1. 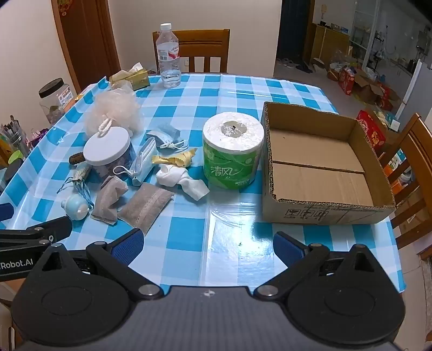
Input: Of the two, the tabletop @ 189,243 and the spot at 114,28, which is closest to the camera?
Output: tabletop @ 189,243
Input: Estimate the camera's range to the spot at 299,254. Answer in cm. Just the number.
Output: 9.0
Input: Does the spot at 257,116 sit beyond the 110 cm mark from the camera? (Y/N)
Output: N.
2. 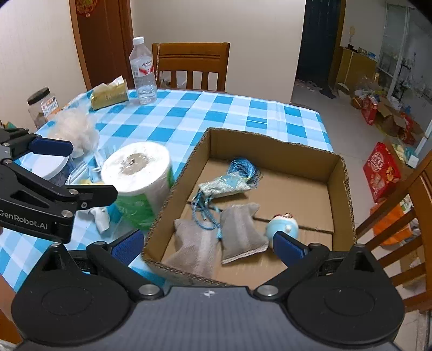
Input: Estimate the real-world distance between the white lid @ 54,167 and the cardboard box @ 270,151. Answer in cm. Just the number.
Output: 41.4
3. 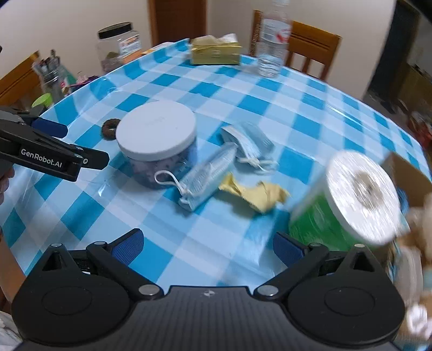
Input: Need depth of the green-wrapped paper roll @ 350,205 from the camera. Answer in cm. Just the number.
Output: 13.7
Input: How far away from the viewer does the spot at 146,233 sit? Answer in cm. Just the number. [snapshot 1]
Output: 31.0
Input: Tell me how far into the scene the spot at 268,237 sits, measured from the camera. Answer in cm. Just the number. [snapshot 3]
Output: 22.5
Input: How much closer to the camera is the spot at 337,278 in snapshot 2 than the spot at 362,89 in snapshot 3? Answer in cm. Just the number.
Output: 134.2
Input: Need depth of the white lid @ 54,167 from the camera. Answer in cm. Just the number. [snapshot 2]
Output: 30.5
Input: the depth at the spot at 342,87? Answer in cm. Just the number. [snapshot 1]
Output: 239.0
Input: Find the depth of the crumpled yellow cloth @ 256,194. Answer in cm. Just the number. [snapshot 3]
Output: 22.8
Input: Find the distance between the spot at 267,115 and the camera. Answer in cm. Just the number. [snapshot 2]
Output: 53.6
